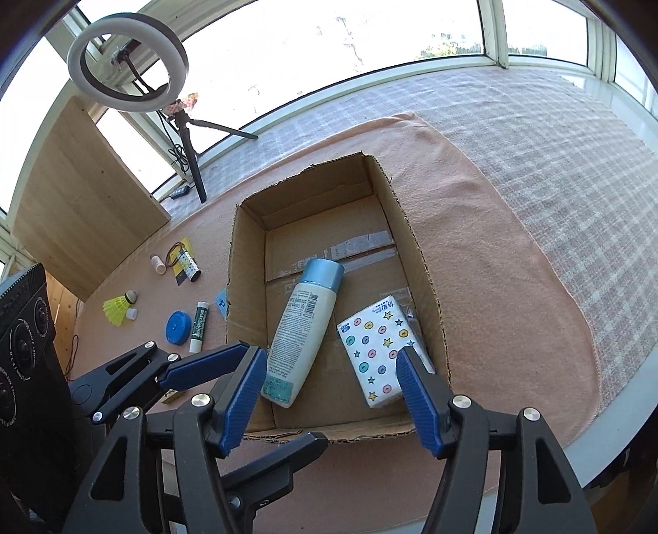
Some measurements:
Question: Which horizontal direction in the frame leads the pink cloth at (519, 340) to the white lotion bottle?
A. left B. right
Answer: A. left

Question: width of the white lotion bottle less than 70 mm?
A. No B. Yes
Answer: B. Yes

